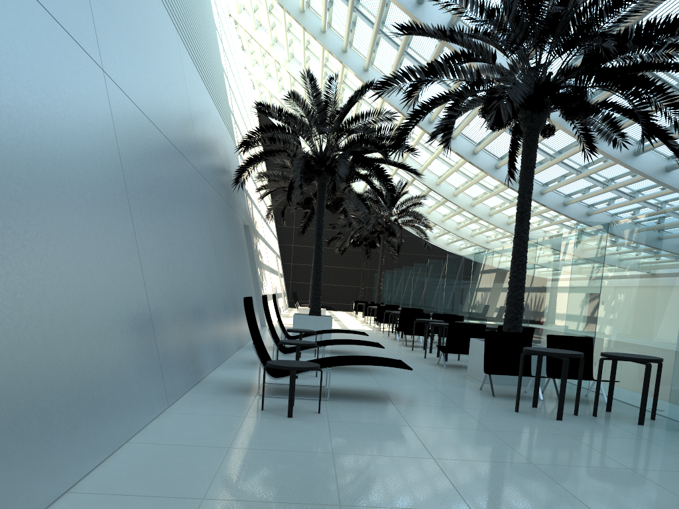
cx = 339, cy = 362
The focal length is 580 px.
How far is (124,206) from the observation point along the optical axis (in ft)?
18.0

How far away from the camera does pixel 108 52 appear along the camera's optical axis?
18.8 ft

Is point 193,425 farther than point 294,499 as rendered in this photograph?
Yes

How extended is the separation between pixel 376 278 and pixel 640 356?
30.8 m

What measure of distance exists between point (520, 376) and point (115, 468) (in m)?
4.77

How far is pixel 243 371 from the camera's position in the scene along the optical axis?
28.6ft

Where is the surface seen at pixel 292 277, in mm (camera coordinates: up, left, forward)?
(5772, 3185, 39390)

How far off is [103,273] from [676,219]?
22.4 feet

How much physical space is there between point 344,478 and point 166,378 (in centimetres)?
276

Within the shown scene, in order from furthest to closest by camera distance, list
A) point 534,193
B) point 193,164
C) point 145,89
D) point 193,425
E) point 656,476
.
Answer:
point 534,193 > point 193,164 > point 145,89 > point 193,425 > point 656,476

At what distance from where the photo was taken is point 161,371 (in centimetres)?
583

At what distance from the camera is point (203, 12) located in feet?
49.5

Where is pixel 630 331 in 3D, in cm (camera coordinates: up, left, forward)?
(43, -414, 821)

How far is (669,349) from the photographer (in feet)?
24.0

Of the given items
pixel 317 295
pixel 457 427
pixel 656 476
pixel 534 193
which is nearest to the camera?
pixel 656 476

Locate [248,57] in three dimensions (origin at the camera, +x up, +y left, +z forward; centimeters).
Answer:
(1647, 494, 3131)

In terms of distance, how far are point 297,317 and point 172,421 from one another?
9.45 metres

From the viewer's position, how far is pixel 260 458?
4.35 metres

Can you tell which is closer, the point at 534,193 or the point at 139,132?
the point at 139,132

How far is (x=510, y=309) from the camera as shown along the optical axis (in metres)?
9.59

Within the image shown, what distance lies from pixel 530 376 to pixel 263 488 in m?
5.05

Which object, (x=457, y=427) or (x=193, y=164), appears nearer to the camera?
(x=457, y=427)

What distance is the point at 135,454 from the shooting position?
425 centimetres
